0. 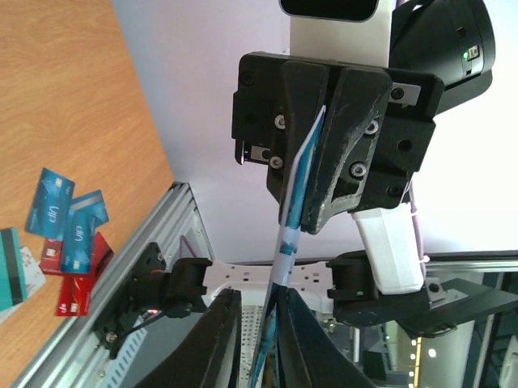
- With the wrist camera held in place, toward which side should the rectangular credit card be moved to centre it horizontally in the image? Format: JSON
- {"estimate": "right"}
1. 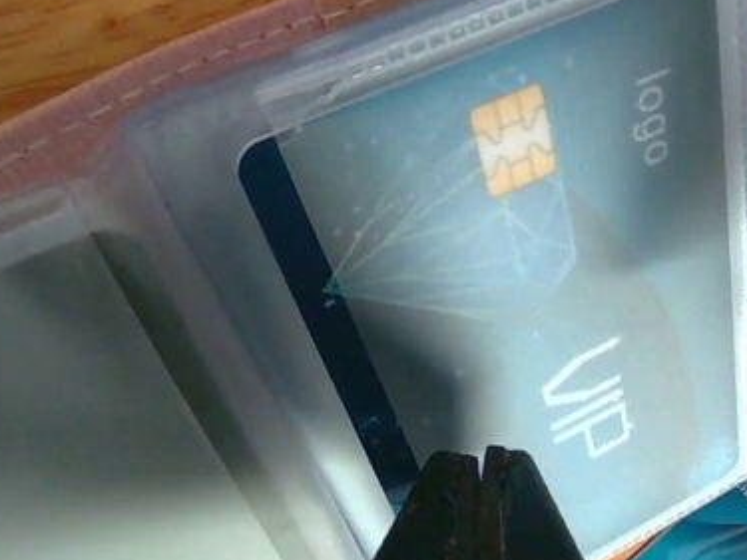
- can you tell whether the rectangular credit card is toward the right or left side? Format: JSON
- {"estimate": "right"}
